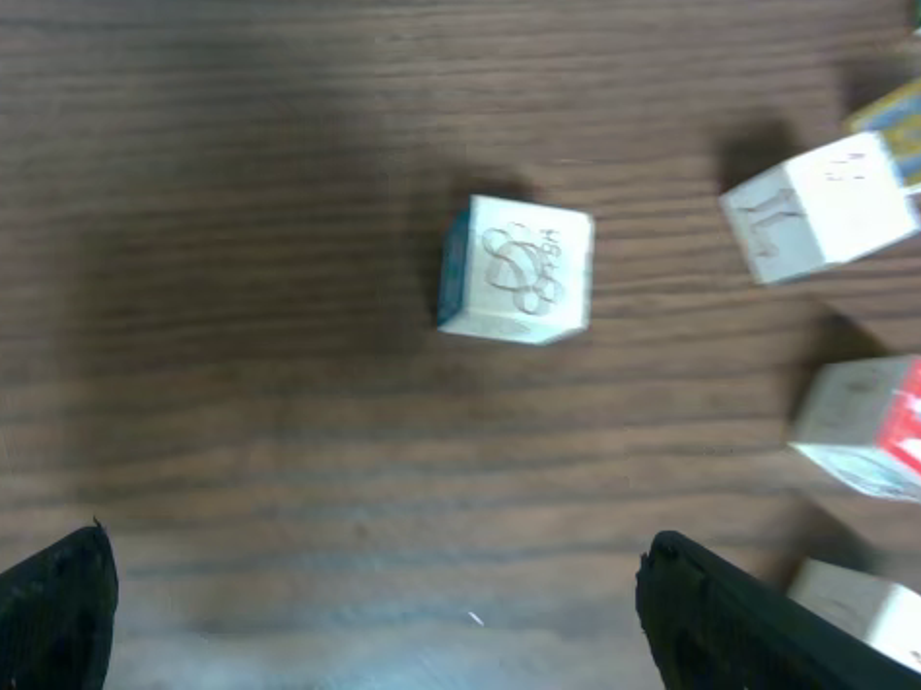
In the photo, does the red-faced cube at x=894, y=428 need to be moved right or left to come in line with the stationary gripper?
left
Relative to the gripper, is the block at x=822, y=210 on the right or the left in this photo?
right
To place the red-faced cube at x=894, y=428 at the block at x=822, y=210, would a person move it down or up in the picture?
up
